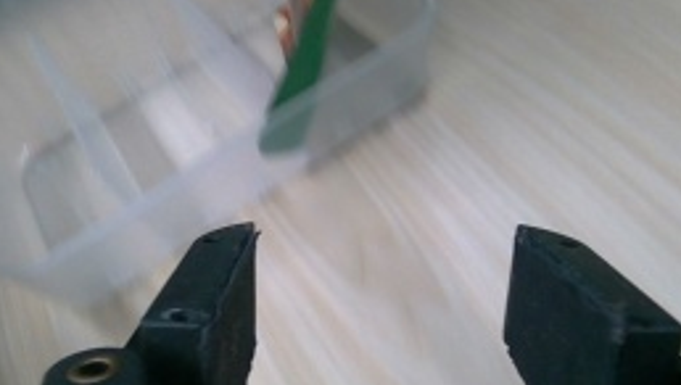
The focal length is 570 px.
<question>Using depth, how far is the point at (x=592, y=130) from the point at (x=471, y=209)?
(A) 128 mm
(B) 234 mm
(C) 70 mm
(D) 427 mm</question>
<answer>C</answer>
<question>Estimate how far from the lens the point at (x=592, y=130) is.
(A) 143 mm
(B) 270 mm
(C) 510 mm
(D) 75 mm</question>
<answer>B</answer>
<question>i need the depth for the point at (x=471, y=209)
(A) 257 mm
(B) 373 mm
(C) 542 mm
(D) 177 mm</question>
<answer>A</answer>
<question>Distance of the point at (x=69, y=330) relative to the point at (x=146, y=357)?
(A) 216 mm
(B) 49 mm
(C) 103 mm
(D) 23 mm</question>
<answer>A</answer>
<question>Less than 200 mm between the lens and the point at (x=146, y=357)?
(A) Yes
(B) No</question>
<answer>A</answer>
